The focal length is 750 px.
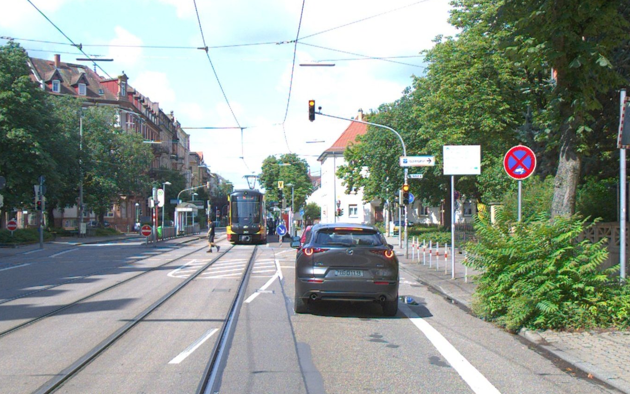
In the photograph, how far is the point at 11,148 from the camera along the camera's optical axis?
5188 cm

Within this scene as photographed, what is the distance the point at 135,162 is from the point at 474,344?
226 ft

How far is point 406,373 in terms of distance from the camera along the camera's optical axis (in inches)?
307

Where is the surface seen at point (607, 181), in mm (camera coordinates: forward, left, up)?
(22022, -8584, 435)

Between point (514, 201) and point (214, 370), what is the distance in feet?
62.7

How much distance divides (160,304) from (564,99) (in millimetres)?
7940

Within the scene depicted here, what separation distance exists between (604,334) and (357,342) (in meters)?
3.66

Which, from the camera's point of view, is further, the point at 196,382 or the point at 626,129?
the point at 626,129

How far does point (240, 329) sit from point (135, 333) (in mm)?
1460

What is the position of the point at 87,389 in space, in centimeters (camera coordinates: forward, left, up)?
(684, 208, -167)

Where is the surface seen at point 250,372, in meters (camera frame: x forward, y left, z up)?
(7.65, 0.66, -1.71)

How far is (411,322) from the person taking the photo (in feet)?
39.9

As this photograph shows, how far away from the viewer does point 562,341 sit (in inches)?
409

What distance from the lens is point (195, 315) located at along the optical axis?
12.2 metres

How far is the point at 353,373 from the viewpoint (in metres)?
7.72

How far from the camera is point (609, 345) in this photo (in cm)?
991

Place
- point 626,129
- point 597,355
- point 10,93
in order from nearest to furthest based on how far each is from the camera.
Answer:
point 597,355 < point 626,129 < point 10,93

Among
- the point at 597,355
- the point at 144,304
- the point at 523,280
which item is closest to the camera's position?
the point at 597,355

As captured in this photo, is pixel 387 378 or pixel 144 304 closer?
pixel 387 378

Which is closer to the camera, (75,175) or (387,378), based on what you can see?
(387,378)

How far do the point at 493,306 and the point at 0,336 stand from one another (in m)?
7.60

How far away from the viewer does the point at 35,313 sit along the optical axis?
41.9 feet

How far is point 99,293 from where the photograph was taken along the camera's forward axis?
1639cm
